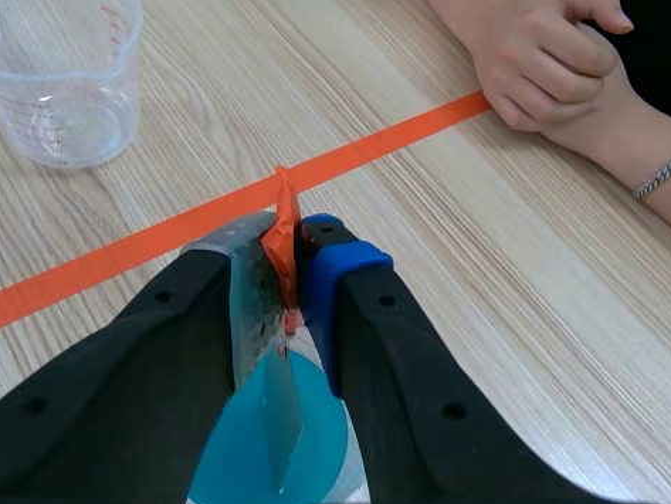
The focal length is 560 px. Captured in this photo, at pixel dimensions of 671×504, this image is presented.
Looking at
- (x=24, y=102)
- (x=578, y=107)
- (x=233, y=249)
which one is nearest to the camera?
(x=233, y=249)

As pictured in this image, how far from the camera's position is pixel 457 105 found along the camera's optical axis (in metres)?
0.433

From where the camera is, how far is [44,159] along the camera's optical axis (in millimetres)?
315

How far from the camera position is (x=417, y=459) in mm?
62

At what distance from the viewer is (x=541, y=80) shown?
14.88 inches

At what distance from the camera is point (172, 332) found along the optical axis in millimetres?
83

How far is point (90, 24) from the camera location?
1.056 ft

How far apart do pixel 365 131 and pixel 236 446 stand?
23.8cm

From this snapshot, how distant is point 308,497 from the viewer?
240 millimetres

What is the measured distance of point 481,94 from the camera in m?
0.447

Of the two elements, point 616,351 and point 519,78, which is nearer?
point 616,351

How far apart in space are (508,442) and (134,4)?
0.303 meters

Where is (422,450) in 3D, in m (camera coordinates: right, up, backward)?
(0.009, -0.022, -0.061)

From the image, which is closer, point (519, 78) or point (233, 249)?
point (233, 249)

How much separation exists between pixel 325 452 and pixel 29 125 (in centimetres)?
22.2

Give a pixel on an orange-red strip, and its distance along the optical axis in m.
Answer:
[284,244], 0.118 m

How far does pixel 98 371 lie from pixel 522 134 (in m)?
0.417

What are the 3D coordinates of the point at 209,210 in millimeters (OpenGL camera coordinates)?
(-76, 25, -338)
